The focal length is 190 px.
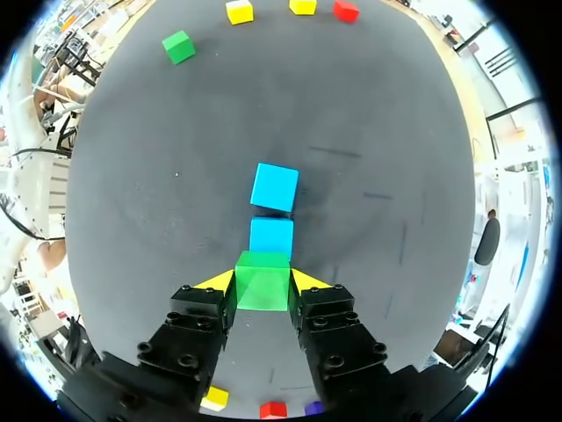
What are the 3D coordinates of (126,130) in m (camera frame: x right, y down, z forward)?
(-0.167, -0.087, 0.158)

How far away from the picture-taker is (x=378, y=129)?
0.163 m

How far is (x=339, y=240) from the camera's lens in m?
0.161

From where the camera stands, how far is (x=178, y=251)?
158 millimetres

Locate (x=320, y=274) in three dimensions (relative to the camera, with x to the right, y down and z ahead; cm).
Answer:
(5.0, 6.6, 16.1)

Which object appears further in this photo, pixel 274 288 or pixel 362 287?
pixel 362 287

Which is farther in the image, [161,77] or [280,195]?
[161,77]

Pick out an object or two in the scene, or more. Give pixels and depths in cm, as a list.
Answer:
- green cube (264, 280): 9.8 cm

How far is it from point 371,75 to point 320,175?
0.159m

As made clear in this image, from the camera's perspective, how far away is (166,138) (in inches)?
6.27

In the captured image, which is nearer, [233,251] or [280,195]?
[280,195]

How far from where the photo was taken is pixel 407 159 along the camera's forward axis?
0.537ft

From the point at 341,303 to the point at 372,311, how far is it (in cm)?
15.0

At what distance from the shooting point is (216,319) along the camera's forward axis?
0.063 m

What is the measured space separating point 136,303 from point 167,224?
0.382ft

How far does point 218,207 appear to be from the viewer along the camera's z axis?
160 mm

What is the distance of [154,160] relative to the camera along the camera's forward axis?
15.9 centimetres

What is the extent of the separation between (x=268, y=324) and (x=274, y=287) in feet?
0.318
